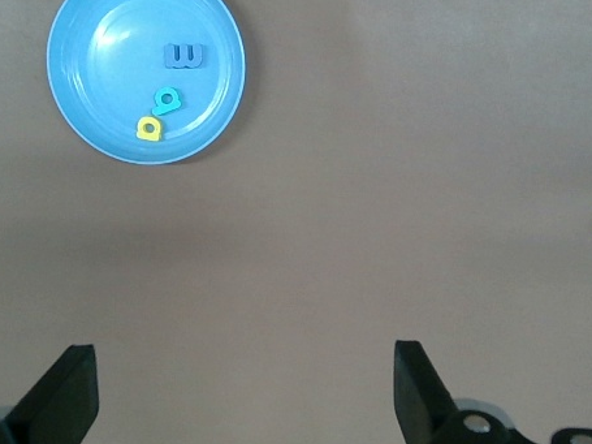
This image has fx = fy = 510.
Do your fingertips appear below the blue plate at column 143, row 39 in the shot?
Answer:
yes
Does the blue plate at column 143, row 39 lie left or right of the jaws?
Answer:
left
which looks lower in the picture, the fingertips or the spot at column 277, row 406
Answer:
the spot at column 277, row 406
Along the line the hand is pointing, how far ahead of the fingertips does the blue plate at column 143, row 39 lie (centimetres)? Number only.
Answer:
36.4
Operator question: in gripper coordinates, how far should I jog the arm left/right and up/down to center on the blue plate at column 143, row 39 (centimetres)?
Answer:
12.9 left, then 15.5 up
